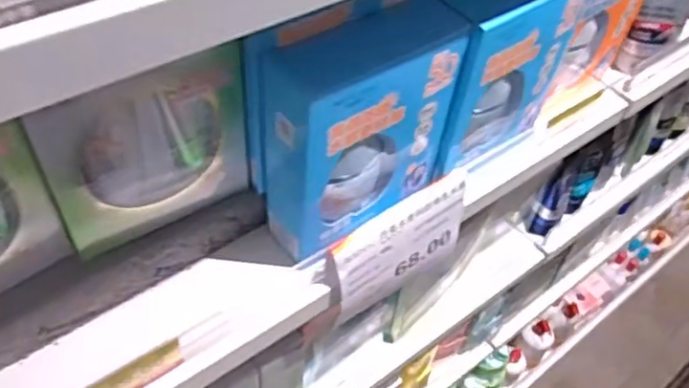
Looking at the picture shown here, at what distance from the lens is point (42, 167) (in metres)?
0.385

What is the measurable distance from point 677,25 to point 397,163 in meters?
0.432

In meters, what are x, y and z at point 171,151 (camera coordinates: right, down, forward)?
(-0.122, -0.030, 0.442)

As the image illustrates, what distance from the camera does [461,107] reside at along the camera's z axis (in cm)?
50.5

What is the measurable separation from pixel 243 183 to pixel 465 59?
0.645ft

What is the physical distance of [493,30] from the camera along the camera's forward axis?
1.481ft

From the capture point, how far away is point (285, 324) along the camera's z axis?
20.09 inches

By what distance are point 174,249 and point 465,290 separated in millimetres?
584

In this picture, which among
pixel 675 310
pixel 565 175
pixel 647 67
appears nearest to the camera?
pixel 647 67

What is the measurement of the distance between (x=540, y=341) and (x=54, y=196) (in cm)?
125.9

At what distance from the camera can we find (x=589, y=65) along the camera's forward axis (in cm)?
66.6

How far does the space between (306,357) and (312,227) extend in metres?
0.232

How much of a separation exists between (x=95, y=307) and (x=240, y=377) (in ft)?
0.572

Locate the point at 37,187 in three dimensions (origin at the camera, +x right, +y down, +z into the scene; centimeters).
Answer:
(-19.4, -0.4, 39.9)

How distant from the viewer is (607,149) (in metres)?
0.929

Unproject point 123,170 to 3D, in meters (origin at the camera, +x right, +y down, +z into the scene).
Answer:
(-0.152, -0.016, 0.431)

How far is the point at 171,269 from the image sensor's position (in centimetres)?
49.2

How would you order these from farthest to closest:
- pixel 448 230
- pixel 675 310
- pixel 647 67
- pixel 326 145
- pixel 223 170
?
1. pixel 675 310
2. pixel 647 67
3. pixel 448 230
4. pixel 223 170
5. pixel 326 145

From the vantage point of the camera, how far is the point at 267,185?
19.48 inches

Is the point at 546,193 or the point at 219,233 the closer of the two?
the point at 219,233

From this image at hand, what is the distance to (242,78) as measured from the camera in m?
0.420

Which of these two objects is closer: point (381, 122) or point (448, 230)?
point (381, 122)

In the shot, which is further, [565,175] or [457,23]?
[565,175]
